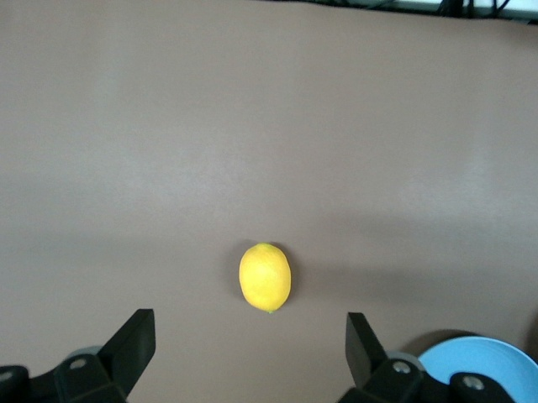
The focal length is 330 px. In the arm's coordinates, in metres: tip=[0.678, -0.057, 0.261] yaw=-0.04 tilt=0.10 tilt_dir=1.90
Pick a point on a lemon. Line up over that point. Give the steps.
Lemon: pixel (264, 268)
Where the gripper would land: (270, 260)
Error right in the image ≈ -0.007 m
Error up in the image ≈ -0.008 m
Image right, in the arm's axes = (cos(yaw), sin(yaw)) = (cos(-0.04), sin(-0.04)) = (0.999, -0.040)
Image up, in the arm's axes = (-sin(yaw), cos(yaw)) = (0.040, 0.999)
Move = error right × image right + error up × image up = -0.007 × (0.999, -0.040) + (-0.008) × (0.040, 0.999) = (-0.007, -0.008) m
New position = tip + move = (0.678, -0.057) + (-0.007, -0.008) = (0.671, -0.065) m
Distance to move = √((-0.007)² + (-0.008)²) = 0.011 m
Lined up already (within 0.02 m)? 0.011 < 0.02, so yes
